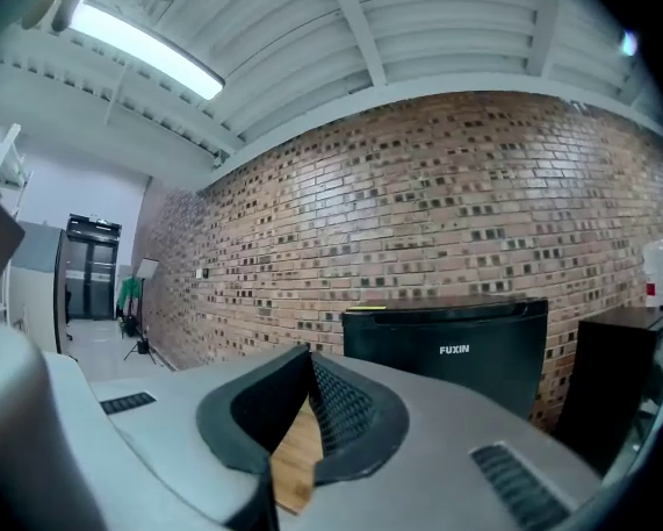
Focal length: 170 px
Using depth, how far is the spot at [269, 207] from the spot at [171, 328] in centimeters?
225.9 cm.
Compute the depth of the spot at [415, 241] in camera coordinates. Use centimeters.
83.4 cm.
The spot at [302, 232] is it farther from camera than the spot at [171, 328]? Return a boolean.
False
How far away from the viewer does the spot at [434, 183] sit in centimeters?
81.4 cm.
How far is the spot at [301, 213] from where the picture was taken in centimeters?
110.8 cm.
At what distance from the camera does the spot at [269, 207] appear in centimeters?
122.6 cm.
